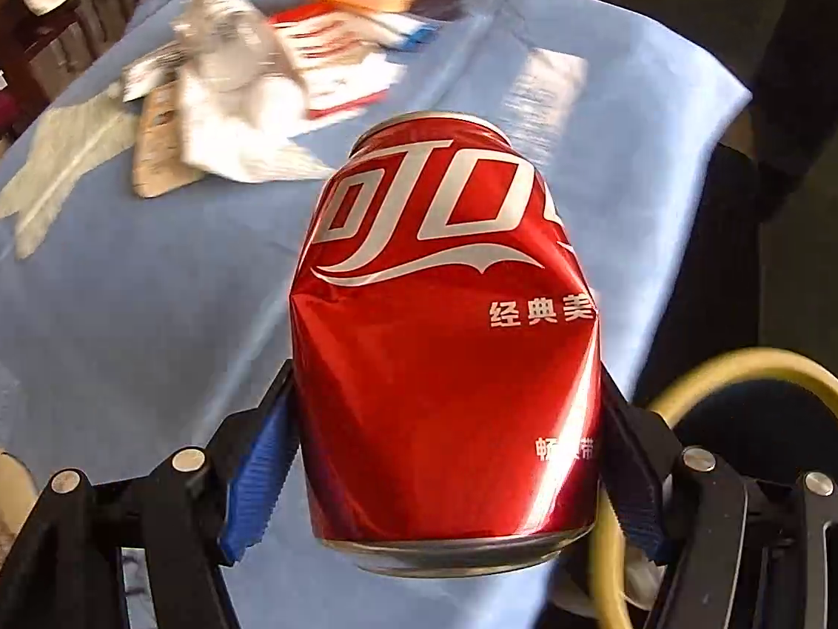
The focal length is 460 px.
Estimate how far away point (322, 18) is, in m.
0.296
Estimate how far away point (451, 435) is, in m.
0.075
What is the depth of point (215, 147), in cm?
24.2
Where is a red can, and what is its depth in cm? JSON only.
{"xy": [446, 337], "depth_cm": 8.5}
